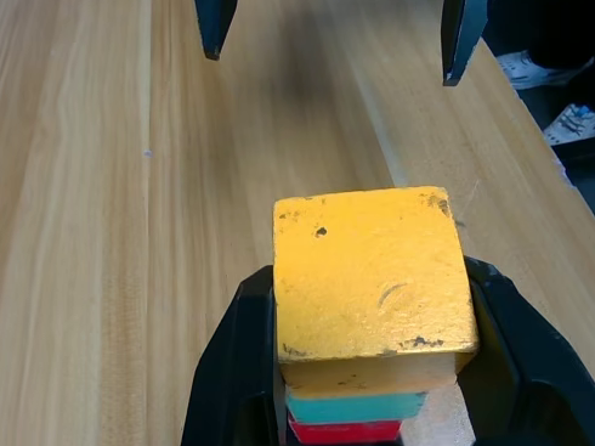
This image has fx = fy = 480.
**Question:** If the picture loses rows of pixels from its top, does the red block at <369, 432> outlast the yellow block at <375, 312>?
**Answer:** Yes

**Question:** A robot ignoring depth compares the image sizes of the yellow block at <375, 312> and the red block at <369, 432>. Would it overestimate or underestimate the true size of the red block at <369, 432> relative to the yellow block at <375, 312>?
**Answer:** Underestimate

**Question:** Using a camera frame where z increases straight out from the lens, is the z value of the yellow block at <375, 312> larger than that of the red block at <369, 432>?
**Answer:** No

